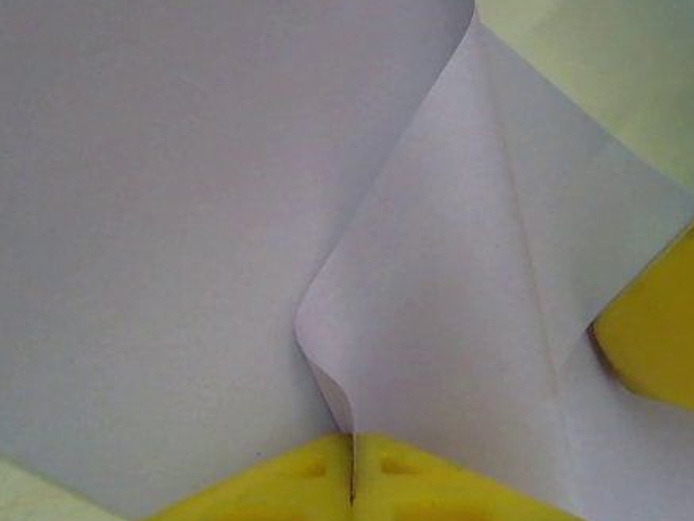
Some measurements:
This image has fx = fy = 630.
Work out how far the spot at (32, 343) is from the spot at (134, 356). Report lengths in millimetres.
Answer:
13 mm.
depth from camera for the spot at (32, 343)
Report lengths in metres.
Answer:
0.083 m.
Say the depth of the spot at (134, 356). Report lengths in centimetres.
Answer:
8.8 cm.
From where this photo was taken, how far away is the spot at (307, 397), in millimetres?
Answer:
97 mm.
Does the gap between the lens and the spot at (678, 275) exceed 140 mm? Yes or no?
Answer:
No.
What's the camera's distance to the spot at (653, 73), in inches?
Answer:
5.1 in.
